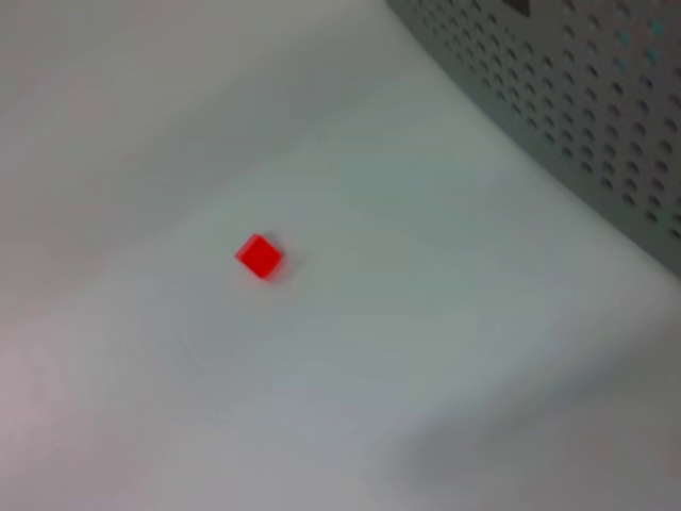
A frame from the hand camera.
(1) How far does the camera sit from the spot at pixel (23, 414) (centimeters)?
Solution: roughly 33.0 cm
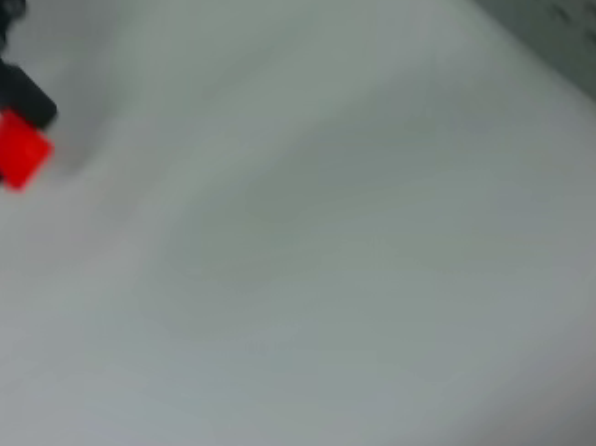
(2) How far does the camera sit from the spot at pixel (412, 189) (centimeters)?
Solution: roughly 29.4 cm
